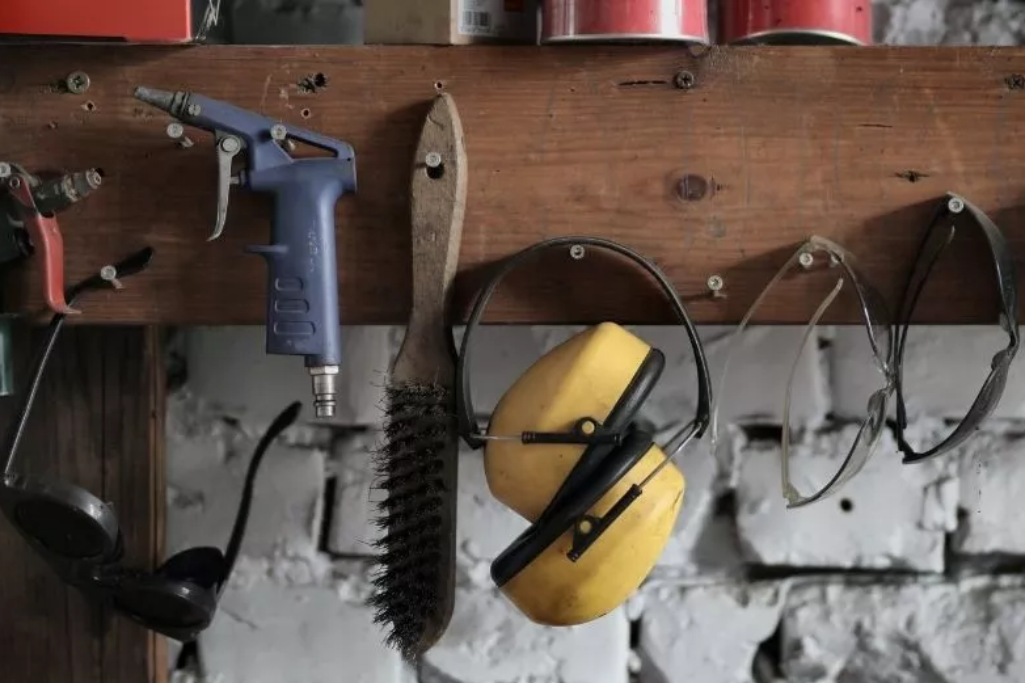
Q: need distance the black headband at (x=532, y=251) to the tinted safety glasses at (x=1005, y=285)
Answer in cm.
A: 24.7
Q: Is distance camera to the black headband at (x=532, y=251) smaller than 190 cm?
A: yes
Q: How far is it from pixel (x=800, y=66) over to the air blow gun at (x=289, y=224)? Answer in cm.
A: 28.7
